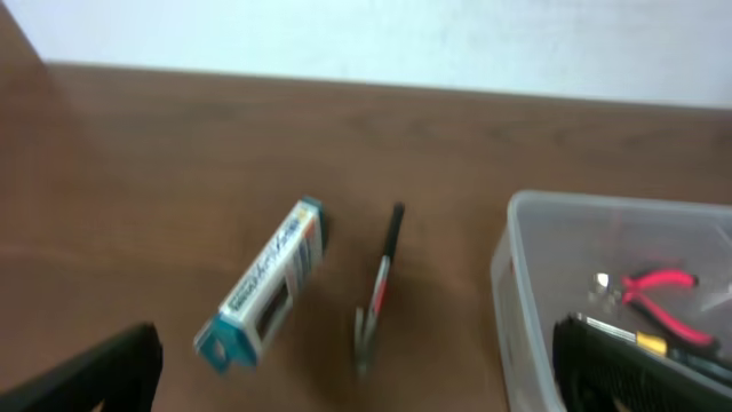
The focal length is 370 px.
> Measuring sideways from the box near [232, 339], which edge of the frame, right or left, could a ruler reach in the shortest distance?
left
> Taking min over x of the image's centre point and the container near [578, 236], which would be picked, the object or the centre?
the centre
